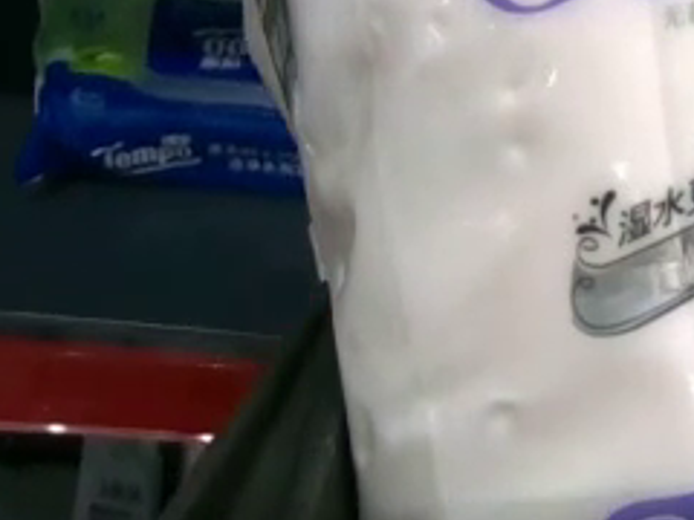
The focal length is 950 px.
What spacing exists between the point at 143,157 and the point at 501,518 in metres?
0.358

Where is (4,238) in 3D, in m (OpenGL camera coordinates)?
(-0.133, 0.007, -0.417)

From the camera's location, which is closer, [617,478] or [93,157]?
[617,478]

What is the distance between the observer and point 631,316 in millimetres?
86

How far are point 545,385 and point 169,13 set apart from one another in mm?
400

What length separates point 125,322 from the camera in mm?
390

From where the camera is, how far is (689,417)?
0.278 ft

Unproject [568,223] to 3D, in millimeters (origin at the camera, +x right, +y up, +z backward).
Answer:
(20, 3, -88)

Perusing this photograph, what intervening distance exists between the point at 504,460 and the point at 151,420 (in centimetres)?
31.3

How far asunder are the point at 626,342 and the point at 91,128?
0.360 meters

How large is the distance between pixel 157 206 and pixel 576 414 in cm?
36.4

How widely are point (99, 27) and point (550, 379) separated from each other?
0.401 meters

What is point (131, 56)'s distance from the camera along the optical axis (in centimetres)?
43.8

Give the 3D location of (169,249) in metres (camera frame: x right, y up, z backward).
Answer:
(-0.071, 0.003, -0.419)

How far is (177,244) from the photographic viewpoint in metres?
0.422

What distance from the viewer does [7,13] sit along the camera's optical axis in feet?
1.677

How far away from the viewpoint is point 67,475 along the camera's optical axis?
751 mm

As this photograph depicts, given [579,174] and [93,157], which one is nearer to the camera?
[579,174]

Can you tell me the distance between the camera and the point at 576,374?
87 millimetres

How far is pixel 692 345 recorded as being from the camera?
3.35 inches
